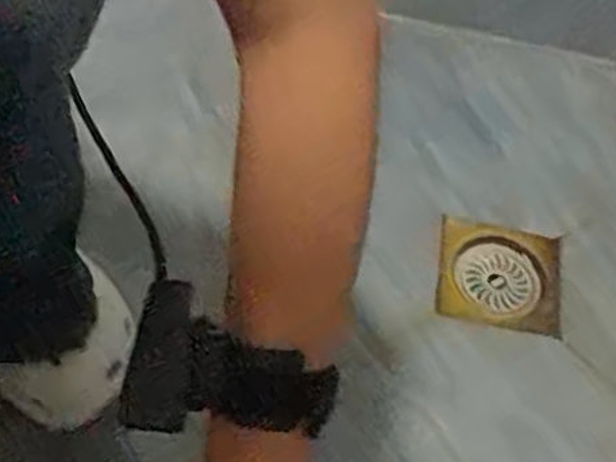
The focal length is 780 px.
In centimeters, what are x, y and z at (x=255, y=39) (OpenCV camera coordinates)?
(-2.0, -6.8, 30.3)

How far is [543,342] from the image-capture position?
0.637m

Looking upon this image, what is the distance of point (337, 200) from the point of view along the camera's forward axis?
314 millimetres

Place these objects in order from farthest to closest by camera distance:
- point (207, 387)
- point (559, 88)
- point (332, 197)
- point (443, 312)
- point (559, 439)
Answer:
point (559, 88)
point (443, 312)
point (559, 439)
point (207, 387)
point (332, 197)

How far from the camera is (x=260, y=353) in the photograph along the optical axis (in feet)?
1.091

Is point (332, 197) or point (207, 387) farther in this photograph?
point (207, 387)

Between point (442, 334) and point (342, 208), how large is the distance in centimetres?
33.8

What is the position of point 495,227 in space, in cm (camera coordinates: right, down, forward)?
(16.3, 0.1, 72.0)

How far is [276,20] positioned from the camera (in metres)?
0.295

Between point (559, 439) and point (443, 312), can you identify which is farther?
point (443, 312)

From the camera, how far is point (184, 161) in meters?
0.680

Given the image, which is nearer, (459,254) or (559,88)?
(459,254)

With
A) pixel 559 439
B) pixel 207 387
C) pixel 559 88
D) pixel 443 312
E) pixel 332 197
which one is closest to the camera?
pixel 332 197

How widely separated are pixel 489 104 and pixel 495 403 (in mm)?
307

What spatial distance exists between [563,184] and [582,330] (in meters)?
0.145

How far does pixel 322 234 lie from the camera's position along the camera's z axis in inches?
12.50

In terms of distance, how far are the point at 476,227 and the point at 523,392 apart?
0.167 m

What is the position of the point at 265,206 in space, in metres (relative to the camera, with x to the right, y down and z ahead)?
(-0.017, -0.009, 0.319)

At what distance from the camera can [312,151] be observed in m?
0.308

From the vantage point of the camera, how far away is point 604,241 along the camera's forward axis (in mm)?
721

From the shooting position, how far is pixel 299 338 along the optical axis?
32.6 cm

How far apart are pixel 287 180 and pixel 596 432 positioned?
1.289 feet

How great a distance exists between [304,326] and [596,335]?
0.426 metres
